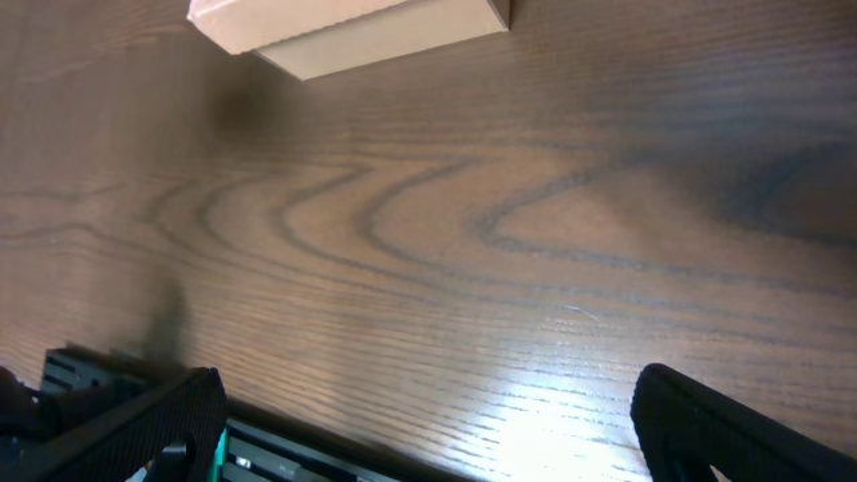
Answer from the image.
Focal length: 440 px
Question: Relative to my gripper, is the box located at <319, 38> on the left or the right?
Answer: left

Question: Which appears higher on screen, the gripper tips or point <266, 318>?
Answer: point <266, 318>

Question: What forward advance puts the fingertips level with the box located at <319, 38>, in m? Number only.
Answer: 0.265

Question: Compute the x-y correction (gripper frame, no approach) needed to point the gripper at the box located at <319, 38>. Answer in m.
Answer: left by 0.076 / up by 0.074

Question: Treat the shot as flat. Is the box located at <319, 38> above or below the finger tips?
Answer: above

